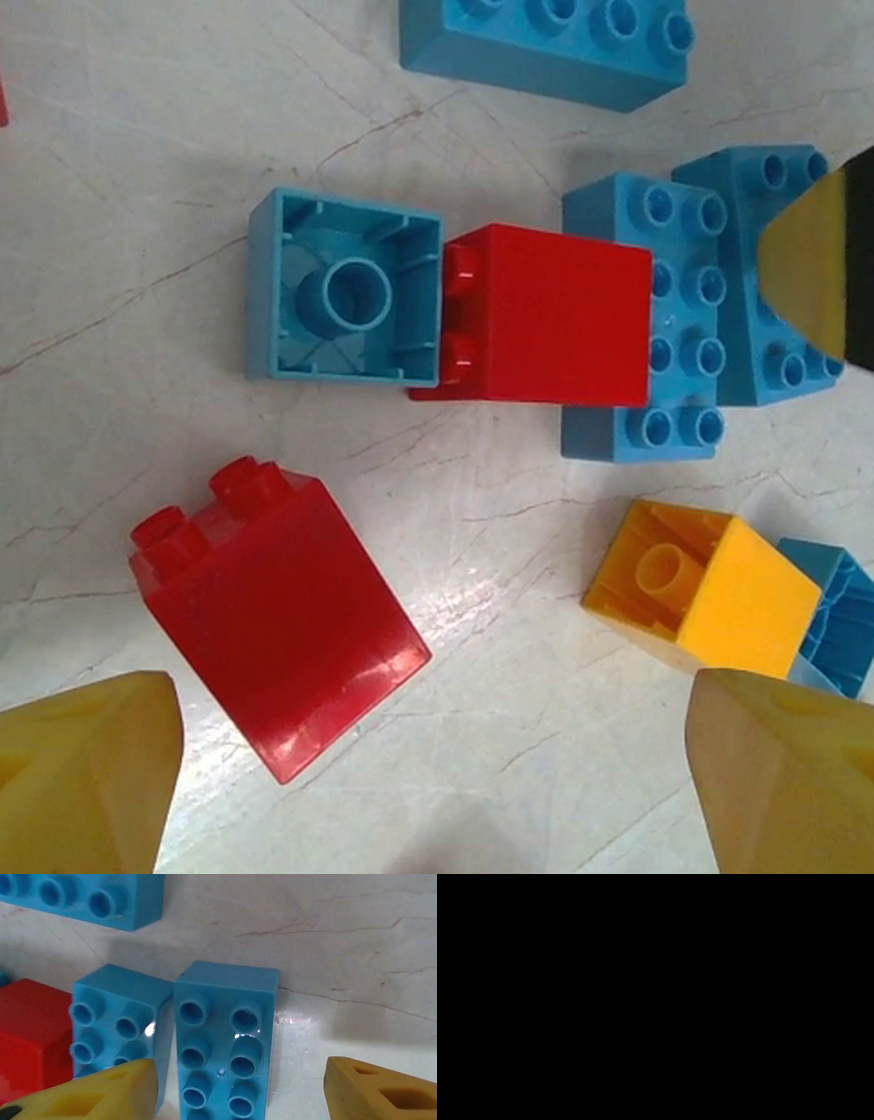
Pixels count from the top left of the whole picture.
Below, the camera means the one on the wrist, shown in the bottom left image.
the oblong blue brick at pixel (227, 1053) camera distance (cm)	9
